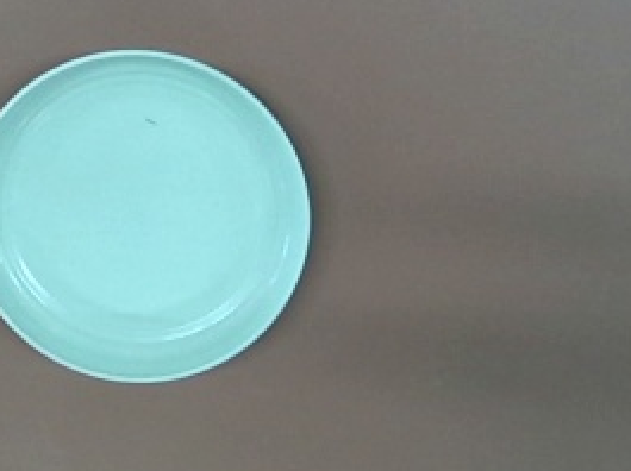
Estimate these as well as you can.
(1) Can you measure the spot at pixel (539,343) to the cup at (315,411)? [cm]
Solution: No cup in this image.
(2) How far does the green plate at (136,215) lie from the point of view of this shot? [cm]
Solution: 54.1 centimetres.
